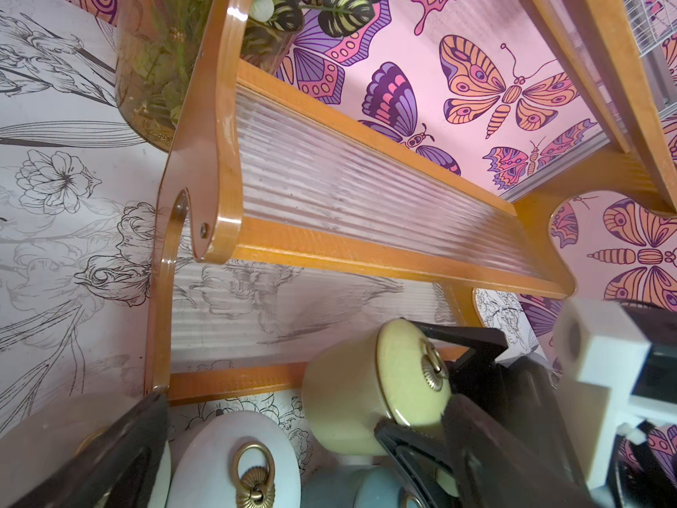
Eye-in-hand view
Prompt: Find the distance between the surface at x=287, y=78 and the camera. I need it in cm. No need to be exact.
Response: around 47 cm

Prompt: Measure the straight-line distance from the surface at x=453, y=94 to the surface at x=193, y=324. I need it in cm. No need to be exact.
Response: around 60 cm

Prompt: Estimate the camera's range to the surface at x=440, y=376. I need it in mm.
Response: around 198 mm

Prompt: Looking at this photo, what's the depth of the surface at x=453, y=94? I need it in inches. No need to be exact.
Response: around 23 in

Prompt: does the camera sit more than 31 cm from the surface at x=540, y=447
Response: no

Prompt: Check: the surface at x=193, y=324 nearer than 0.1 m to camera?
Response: no

